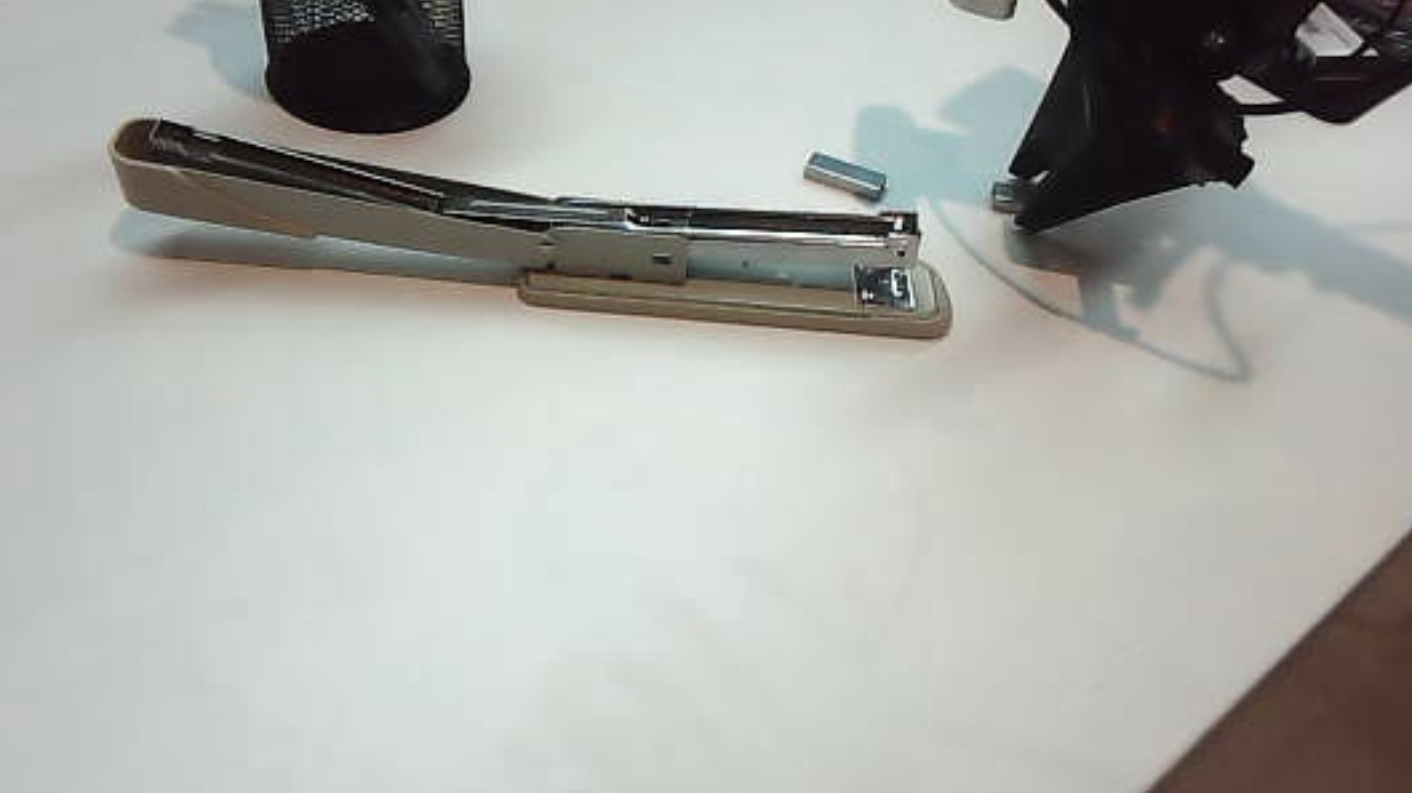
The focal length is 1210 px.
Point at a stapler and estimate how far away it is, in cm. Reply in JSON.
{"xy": [668, 236], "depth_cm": 42.7}
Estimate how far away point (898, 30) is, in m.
0.61
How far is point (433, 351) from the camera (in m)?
0.41
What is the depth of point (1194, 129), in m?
0.43
